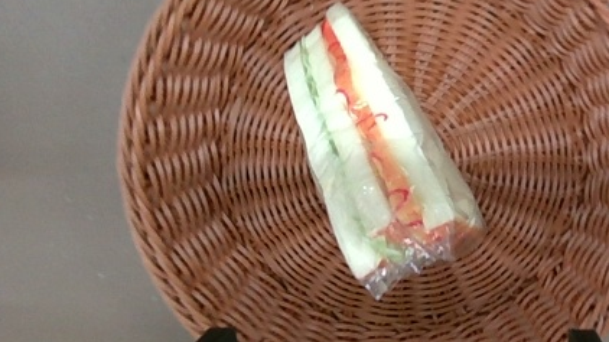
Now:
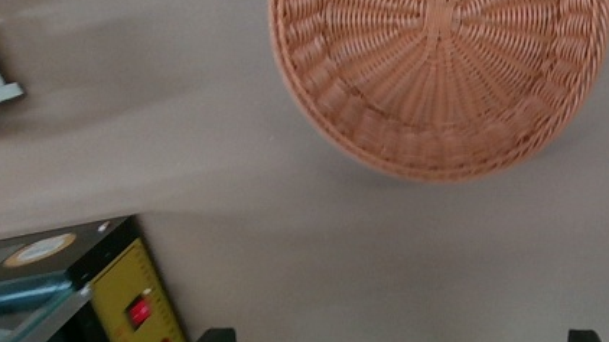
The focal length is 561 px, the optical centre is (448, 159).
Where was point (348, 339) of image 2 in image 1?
out of view
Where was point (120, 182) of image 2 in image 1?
out of view
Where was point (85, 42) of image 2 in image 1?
out of view
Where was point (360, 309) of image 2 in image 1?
out of view
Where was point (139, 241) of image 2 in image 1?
out of view
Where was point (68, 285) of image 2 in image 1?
out of view
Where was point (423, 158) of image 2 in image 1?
out of view
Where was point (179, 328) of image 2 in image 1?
out of view
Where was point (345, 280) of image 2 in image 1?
out of view
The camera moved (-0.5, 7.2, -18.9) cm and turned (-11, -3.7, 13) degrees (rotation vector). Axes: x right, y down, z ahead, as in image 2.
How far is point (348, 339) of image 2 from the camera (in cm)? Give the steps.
Same point in image 1: out of view, so can't triangulate
Depth ≈ 65.8 cm
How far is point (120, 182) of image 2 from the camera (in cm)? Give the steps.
Same point in image 1: out of view, so can't triangulate
Depth ≈ 59.0 cm
